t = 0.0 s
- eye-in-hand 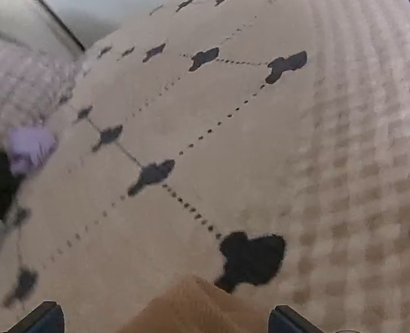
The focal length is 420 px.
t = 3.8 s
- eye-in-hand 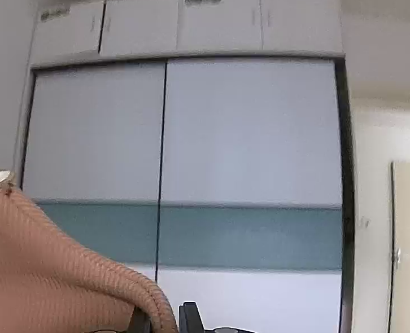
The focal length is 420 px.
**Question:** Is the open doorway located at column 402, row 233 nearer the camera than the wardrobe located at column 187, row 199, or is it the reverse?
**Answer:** The wardrobe.

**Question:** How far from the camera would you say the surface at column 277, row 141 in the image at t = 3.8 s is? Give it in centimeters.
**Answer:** 202.0 cm.

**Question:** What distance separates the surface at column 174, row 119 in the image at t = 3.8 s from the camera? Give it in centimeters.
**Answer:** 211.7 cm.

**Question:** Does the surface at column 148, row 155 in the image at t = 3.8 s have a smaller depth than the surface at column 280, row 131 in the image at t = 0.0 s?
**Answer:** No.

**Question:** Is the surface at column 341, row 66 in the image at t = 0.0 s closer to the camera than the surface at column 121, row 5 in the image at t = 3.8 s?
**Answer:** Yes.

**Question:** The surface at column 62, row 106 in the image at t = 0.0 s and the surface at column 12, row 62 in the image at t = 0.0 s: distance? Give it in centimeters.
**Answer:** 22.1 cm.

